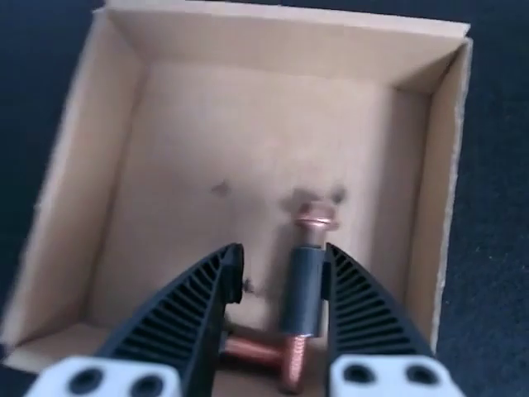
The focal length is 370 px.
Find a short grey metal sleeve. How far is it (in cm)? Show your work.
Pixel: (300, 318)
Opposite edges: (299, 335), (305, 246)
Size in the image = sqrt((305 - 299)^2 + (335 - 246)^2) = 89 px
Real size: about 3.6 cm
Distance = focal length * real size / size in the image = 370 * 3.6 / 89 = 15.0 cm
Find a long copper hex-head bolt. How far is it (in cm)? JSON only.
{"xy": [315, 217], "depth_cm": 16.6}
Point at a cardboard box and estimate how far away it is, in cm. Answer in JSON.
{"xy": [267, 102], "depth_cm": 18.8}
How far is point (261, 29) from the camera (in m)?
0.158
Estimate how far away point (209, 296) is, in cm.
10.6
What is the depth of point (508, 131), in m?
0.167
